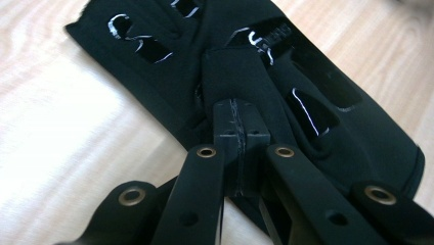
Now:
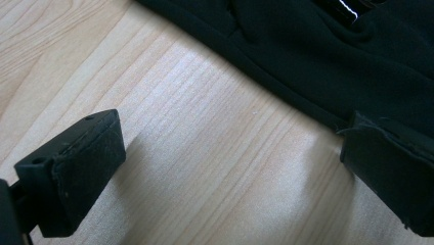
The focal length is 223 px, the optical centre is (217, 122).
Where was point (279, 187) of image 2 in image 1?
out of view
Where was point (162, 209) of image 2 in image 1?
out of view
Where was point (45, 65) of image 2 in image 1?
out of view
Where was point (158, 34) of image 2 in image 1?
[123, 110]
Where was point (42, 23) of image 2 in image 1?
out of view
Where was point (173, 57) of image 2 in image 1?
[139, 145]
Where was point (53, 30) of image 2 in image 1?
out of view
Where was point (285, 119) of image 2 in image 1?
[248, 227]
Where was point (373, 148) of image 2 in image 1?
on the gripper
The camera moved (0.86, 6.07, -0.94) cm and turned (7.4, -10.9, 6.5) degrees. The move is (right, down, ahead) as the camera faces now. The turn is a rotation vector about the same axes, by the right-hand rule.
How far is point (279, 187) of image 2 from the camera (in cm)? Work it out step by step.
In image 1: out of view, so can't triangulate
Estimated depth ≈ 9.1 cm
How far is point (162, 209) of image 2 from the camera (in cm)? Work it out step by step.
In image 1: out of view, so can't triangulate
Estimated depth ≈ 8.7 cm
